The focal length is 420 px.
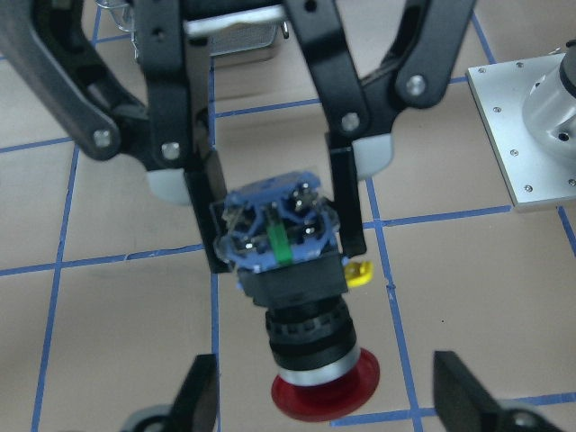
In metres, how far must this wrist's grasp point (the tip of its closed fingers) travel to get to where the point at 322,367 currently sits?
0.001

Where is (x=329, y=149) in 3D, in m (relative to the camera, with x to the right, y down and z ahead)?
(0.012, -0.021, 0.133)

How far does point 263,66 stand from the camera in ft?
2.460

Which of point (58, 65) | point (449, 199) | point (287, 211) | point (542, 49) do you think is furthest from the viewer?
point (542, 49)

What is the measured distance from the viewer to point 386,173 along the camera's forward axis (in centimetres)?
63.1

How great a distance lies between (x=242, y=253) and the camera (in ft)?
0.480

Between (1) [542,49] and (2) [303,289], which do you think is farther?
(1) [542,49]

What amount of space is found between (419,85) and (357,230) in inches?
2.07

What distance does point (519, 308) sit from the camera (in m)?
0.528

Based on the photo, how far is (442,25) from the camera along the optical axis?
11.3 cm

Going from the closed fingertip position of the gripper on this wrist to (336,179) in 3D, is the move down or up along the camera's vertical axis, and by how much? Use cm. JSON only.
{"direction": "up", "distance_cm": 7.0}

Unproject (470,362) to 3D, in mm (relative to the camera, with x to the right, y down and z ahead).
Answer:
(218, 180, 508)

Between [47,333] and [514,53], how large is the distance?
0.851m

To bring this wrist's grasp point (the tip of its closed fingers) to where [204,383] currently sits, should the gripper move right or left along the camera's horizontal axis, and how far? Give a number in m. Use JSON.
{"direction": "left", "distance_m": 0.039}

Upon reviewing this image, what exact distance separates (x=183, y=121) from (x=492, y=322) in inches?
20.26

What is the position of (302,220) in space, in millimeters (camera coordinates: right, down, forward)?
(4, 2, 146)

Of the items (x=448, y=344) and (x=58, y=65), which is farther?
(x=448, y=344)

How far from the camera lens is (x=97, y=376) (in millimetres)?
549

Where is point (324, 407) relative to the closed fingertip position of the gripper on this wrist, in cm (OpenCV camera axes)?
(0.1, 1.9, 0.7)

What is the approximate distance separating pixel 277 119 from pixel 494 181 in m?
0.350

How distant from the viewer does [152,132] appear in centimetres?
13.3

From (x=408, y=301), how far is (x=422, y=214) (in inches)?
5.07

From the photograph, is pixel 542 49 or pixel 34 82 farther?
pixel 542 49

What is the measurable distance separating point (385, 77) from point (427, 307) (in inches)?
18.57

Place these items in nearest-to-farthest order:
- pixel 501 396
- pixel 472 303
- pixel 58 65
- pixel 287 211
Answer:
pixel 58 65, pixel 287 211, pixel 501 396, pixel 472 303

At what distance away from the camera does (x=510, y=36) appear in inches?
28.25

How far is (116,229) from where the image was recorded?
639mm
